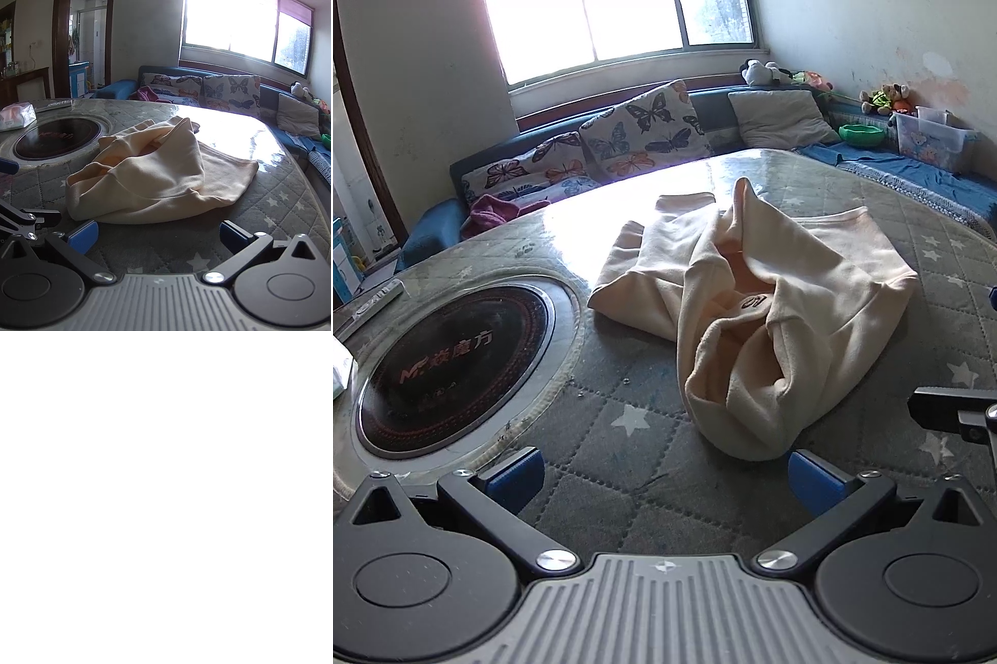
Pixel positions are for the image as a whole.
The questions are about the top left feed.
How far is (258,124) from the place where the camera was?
0.61 m

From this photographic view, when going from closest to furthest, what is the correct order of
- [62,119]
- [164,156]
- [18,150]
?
1. [164,156]
2. [18,150]
3. [62,119]

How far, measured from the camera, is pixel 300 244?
67 mm

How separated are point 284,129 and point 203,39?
1684 mm

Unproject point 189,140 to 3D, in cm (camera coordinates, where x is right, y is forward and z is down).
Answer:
(4.1, 32.9, -4.4)

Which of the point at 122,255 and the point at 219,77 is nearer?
the point at 122,255

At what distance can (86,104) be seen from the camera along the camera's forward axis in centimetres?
63.6

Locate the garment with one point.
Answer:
[159,178]

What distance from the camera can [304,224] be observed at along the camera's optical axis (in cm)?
23.7

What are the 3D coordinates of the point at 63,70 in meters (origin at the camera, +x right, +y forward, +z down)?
(-1.383, 2.108, -1.349)

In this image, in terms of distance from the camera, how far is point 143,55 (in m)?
1.84

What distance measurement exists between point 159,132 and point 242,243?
259mm

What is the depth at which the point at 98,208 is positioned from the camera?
20.5 centimetres

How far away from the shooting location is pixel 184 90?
5.814ft

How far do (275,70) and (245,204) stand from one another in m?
2.85

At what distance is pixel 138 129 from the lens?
441 millimetres

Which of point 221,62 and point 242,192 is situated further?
point 221,62

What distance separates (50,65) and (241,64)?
2.60 m
